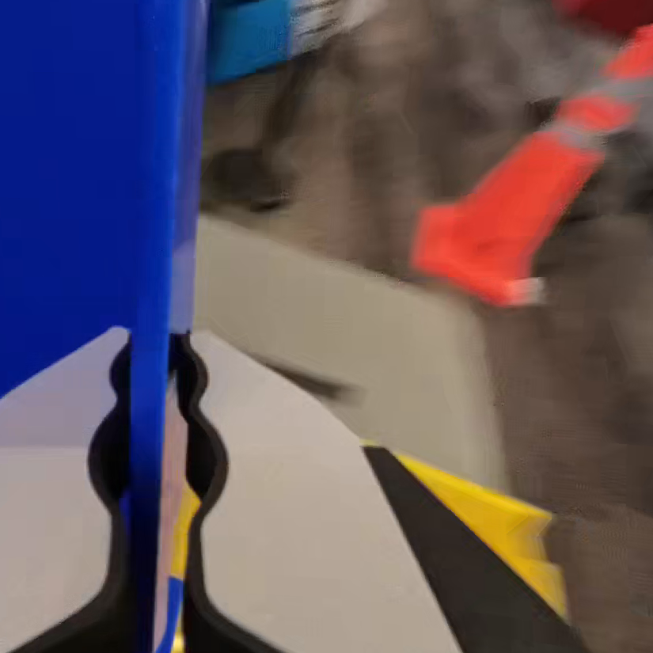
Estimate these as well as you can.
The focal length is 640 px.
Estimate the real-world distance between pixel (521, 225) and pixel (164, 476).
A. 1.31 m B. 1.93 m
B
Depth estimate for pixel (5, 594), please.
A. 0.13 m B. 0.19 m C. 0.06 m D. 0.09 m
C
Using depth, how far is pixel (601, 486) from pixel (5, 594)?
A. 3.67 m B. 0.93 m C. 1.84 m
C
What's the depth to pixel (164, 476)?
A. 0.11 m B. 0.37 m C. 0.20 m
A
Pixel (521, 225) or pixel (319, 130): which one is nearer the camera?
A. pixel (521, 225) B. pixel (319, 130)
A
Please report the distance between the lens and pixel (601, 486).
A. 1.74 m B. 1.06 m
A
